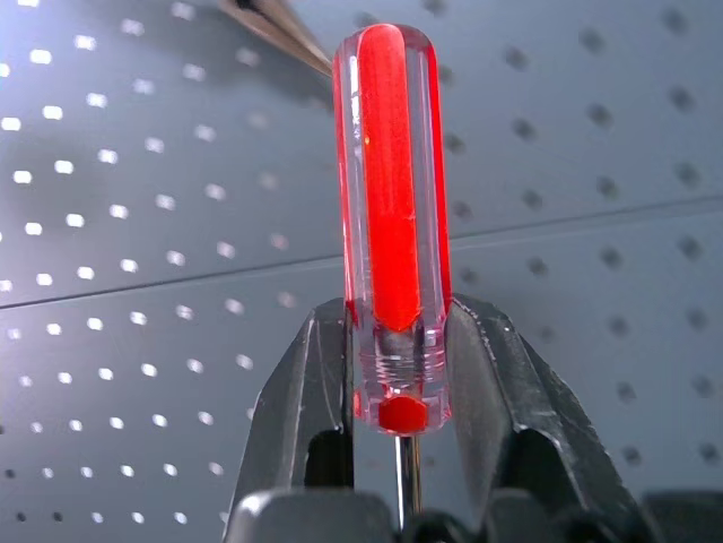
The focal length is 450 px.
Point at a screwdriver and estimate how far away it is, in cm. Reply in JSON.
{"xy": [398, 291], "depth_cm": 9.6}
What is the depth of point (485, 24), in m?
0.14
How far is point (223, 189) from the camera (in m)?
0.17
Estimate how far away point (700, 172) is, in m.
0.14
